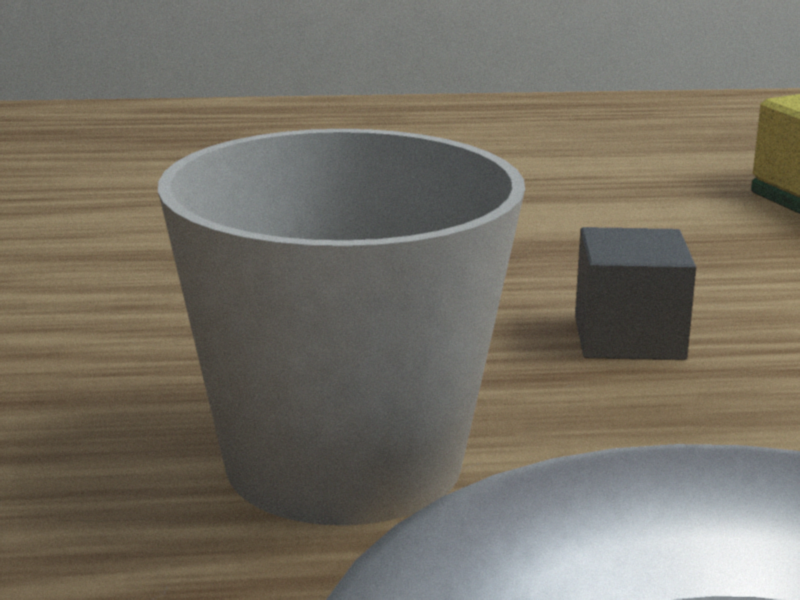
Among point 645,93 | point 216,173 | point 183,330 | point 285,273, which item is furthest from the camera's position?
point 645,93

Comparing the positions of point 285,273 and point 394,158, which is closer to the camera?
point 285,273

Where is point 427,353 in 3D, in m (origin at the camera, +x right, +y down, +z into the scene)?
(0.006, 0.012, 0.327)

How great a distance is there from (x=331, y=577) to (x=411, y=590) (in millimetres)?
37

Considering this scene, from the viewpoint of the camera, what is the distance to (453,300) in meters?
0.323

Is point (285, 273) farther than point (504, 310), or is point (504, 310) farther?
point (504, 310)

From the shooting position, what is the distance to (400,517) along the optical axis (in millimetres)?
351

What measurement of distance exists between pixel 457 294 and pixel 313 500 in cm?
6.3

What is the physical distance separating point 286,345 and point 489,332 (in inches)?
2.13

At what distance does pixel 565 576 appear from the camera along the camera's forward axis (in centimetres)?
31.3

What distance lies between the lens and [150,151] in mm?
625

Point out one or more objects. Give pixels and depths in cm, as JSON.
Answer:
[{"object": "cup", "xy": [340, 323], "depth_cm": 31.6}]

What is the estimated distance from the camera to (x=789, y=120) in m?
0.554

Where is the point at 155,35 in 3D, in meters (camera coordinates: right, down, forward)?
(-0.136, -0.147, 0.794)

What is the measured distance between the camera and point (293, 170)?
1.254 feet

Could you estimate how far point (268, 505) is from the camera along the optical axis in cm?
35.1

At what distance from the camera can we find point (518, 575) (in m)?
0.309

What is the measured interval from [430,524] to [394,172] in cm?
11.0
